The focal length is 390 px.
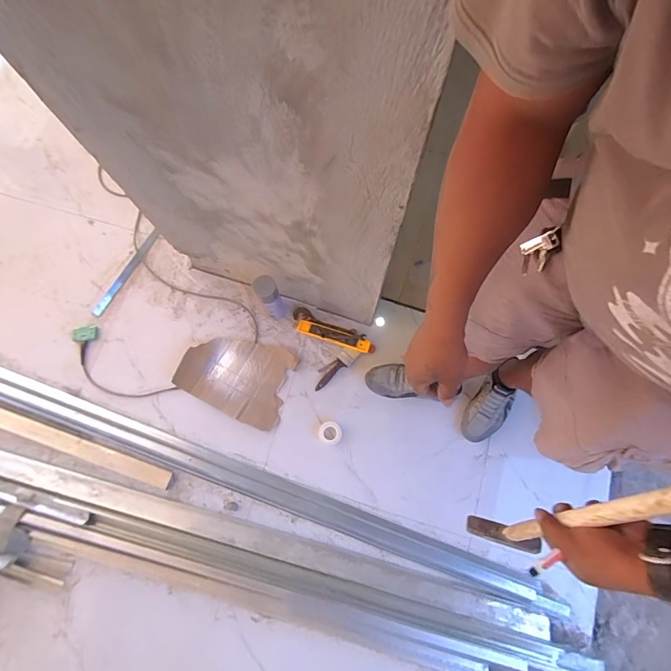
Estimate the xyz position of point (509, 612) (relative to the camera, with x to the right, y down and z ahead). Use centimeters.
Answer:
(43.1, 68.5, 97.3)

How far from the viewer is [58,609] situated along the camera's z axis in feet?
3.382

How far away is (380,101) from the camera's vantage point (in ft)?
1.477

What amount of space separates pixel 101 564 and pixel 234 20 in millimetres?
1244

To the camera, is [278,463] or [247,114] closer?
[247,114]

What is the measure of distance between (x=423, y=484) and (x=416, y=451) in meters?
0.090

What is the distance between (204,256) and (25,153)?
3.117 ft

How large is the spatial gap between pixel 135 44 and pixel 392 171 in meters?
0.362

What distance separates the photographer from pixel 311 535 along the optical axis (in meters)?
1.057

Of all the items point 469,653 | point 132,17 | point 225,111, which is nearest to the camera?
point 132,17

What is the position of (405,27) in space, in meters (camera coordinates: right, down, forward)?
(0.065, -0.286, 0.366)

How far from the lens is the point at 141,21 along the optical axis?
18.15 inches

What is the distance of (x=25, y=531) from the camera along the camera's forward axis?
1.046 metres

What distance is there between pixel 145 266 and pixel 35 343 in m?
0.404

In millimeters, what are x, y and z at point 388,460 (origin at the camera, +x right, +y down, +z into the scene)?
(153, 359, 1127)

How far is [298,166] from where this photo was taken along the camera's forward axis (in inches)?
23.98

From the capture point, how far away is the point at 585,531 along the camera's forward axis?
404 mm

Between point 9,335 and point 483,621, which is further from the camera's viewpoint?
point 9,335

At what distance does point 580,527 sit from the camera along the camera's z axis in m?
0.409

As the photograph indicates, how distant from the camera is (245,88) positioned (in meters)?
0.500

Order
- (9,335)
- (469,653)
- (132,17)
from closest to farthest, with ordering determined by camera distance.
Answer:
(132,17) → (469,653) → (9,335)

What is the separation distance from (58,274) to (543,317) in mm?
1409
